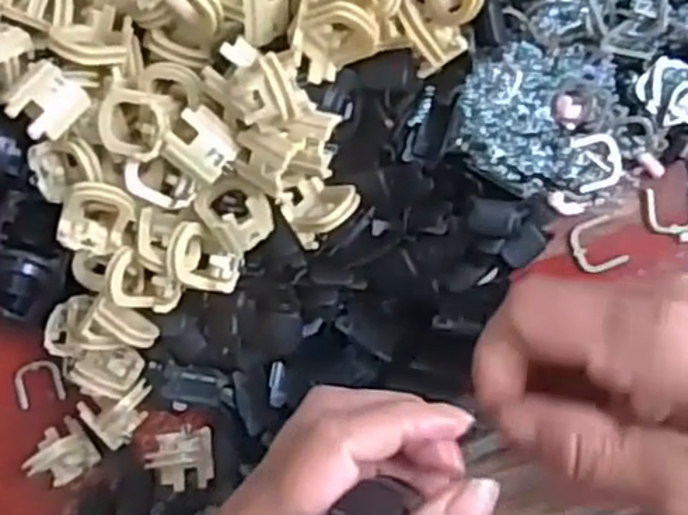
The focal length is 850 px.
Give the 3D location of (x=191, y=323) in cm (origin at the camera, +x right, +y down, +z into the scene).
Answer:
(-5.7, 2.5, 32.1)

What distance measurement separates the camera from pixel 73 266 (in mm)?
307

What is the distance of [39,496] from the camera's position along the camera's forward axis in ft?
1.11

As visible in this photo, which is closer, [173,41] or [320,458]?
[320,458]

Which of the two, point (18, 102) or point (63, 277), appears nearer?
point (18, 102)

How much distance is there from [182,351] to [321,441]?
11.5 cm

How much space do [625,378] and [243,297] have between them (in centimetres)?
14.3

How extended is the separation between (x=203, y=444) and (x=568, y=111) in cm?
18.2

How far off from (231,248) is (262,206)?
19 millimetres

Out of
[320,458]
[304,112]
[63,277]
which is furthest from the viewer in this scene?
[63,277]

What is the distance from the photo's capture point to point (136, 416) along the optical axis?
0.33m

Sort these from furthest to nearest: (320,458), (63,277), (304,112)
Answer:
(63,277), (304,112), (320,458)

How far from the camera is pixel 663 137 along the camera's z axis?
29.9cm

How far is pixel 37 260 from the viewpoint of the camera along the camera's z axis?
0.945 ft

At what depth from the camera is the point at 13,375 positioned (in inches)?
13.42

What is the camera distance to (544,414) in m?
0.23

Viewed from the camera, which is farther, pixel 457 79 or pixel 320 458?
pixel 457 79

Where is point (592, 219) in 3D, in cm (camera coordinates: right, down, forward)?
(9.0, -1.4, 30.6)

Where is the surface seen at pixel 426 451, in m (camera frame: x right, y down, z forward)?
(0.023, 0.055, 0.240)

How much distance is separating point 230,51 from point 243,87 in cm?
1.2

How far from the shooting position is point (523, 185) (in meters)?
0.31

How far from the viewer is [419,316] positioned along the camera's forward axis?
307 mm

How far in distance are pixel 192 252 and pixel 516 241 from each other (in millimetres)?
114
